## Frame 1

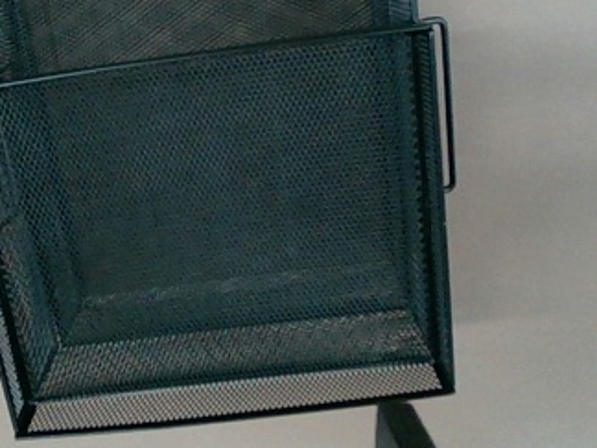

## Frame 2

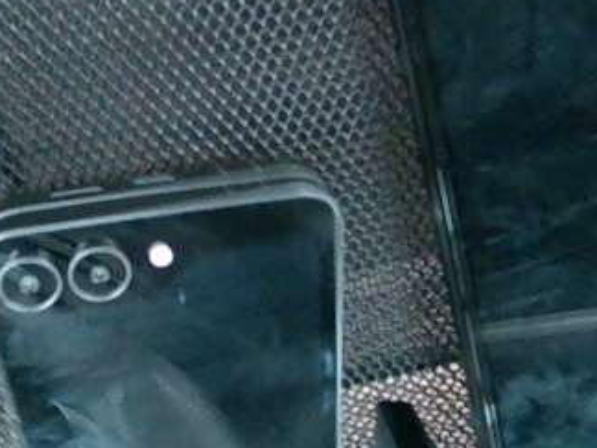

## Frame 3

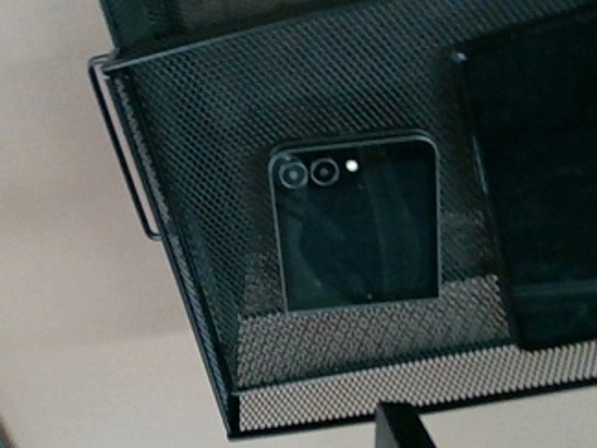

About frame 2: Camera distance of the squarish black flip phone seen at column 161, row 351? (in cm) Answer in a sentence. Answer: The distance between the lens and the squarish black flip phone seen at column 161, row 351 is 16.1 cm.
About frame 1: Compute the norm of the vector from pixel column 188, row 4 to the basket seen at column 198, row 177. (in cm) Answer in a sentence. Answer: A string stretched from pixel column 188, row 4 to the basket seen at column 198, row 177 would measure 12.1 cm.
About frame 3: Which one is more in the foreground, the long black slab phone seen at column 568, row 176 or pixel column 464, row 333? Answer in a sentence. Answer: The nearer to the camera, of the long black slab phone seen at column 568, row 176 and pixel column 464, row 333, is the long black slab phone seen at column 568, row 176.
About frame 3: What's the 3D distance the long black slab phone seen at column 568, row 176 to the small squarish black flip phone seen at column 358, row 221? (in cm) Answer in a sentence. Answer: The distance of the long black slab phone seen at column 568, row 176 from the small squarish black flip phone seen at column 358, row 221 is about 9.0 cm.
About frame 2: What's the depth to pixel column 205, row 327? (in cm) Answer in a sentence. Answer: The distance between the lens and pixel column 205, row 327 is 16.0 cm.
